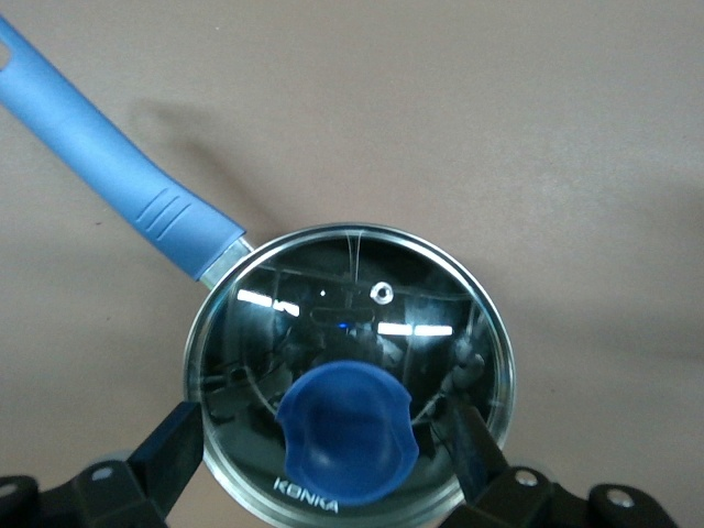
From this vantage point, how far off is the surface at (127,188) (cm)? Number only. 19.9
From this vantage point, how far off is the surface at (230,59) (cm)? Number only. 28.4
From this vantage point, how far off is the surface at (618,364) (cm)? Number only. 30.6
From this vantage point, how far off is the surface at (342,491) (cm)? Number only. 17.6
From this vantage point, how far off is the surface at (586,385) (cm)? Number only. 30.7
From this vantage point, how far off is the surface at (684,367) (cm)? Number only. 30.7
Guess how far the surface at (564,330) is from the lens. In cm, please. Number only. 30.3
